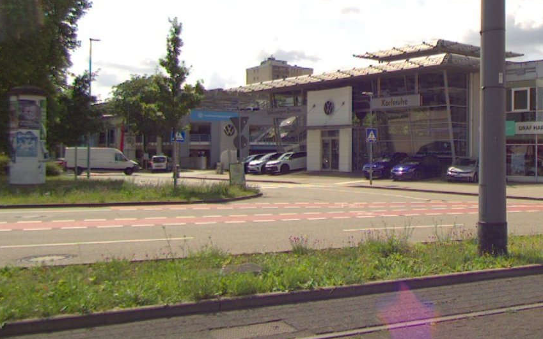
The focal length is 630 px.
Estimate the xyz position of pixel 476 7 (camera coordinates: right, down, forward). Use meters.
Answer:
(2.82, -2.14, 8.26)

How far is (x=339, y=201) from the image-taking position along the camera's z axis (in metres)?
20.2

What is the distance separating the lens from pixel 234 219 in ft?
48.2

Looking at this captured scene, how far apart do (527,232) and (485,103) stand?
10.0 feet

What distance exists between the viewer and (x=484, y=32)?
8.21 m

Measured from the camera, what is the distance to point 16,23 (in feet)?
102

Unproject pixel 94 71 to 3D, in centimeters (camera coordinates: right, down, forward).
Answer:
(-941, -515, 3576)

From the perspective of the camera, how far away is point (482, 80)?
8.25m

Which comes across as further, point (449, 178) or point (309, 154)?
point (309, 154)

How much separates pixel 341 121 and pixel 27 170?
22522mm

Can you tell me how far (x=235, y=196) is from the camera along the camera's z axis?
77.3 feet

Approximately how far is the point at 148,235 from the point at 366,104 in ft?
121

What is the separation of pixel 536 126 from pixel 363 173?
37.0 ft

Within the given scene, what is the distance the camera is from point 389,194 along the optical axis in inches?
932

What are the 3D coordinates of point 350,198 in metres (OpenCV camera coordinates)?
(2.79, 0.97, 21.70)

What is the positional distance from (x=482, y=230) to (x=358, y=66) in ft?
117

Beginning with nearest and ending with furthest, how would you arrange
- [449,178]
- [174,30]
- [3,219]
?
1. [3,219]
2. [174,30]
3. [449,178]

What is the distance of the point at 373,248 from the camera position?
8631mm

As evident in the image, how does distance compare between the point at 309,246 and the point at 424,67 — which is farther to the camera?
the point at 424,67

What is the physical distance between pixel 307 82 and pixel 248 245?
43.0 metres

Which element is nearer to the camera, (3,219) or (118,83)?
(3,219)

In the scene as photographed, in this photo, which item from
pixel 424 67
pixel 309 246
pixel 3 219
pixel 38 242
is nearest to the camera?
pixel 309 246

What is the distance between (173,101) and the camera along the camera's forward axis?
25.6 m
